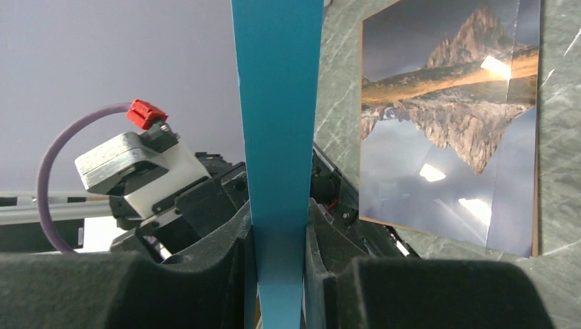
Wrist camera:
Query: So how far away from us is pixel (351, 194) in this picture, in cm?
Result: It's 63.3 cm away.
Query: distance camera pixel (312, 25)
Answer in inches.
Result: Pixel (312, 25) sits about 2.7 in away.
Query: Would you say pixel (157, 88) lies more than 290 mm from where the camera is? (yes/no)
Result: Yes
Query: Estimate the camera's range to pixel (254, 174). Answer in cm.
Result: 9.3 cm or so.
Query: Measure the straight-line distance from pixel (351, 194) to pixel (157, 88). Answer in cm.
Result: Roughly 50.1 cm.
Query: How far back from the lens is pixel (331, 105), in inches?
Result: The camera is 27.4 in from pixel (331, 105).
